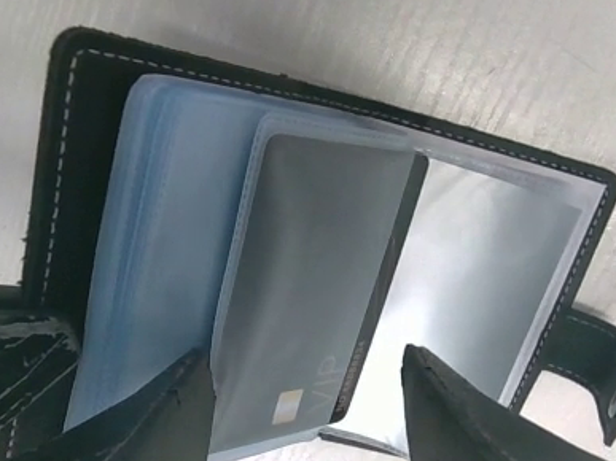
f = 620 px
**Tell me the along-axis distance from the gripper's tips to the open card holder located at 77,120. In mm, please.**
7

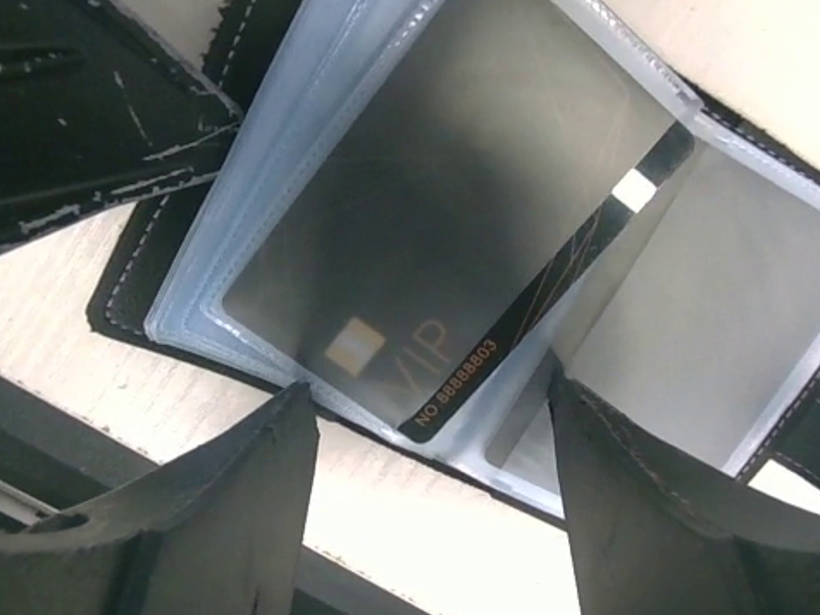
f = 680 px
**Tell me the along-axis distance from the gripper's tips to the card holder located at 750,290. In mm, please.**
23

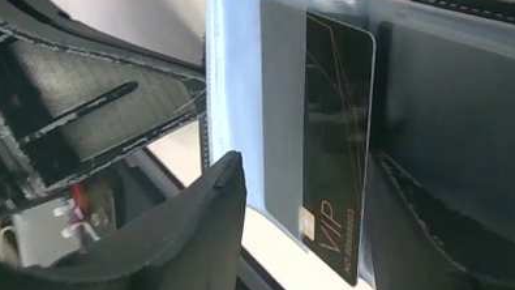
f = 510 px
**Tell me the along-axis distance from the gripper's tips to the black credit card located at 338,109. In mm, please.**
16

